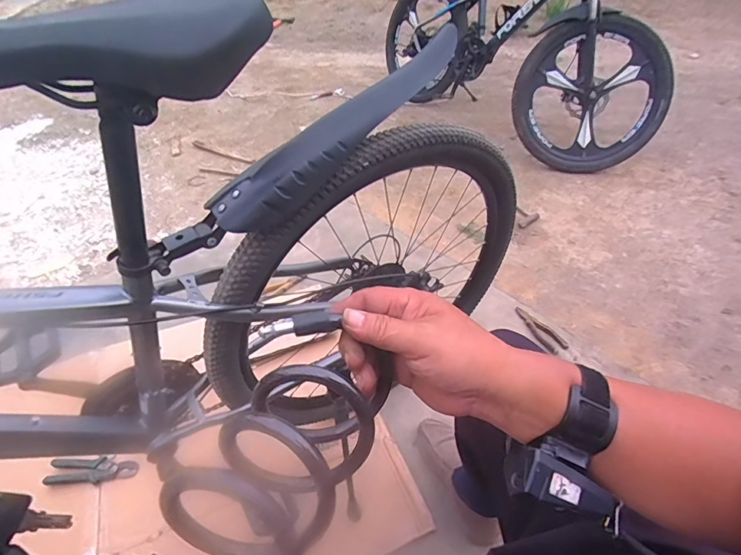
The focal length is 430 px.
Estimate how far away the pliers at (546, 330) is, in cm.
113.9
